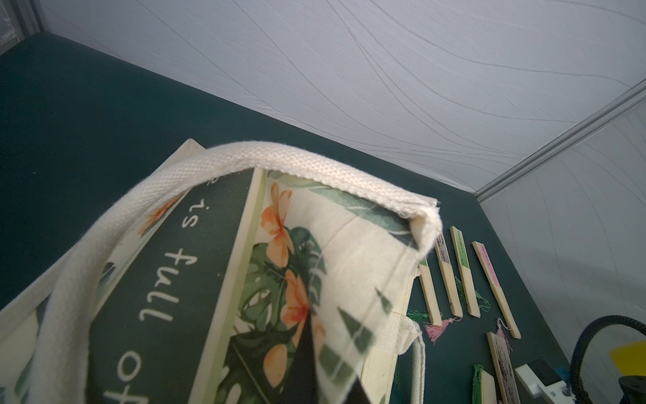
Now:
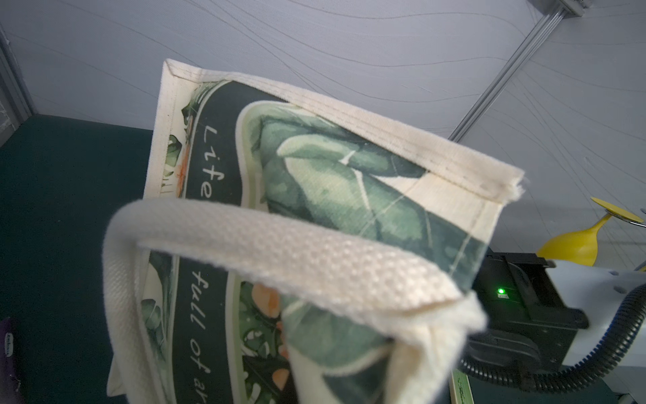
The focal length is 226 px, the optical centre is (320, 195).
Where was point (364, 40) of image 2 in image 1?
[458, 19]
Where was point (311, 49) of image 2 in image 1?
[386, 18]
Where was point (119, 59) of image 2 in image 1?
out of view
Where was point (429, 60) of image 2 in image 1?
[532, 65]
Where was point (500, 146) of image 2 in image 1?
[585, 193]
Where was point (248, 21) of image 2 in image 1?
out of view
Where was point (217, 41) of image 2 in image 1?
out of view
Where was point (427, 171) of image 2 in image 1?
moved
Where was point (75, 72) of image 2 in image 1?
out of view
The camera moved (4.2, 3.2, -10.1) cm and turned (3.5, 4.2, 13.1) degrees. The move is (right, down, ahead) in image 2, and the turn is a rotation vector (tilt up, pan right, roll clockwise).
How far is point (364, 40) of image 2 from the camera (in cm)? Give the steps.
In image 1: (458, 19)
Lens distortion: small, but non-square pixels can throw off triangulation
Depth ≈ 54.0 cm
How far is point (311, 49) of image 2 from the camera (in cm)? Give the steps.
In image 1: (386, 18)
Lens distortion: small, but non-square pixels can throw off triangulation
Depth ≈ 52.4 cm
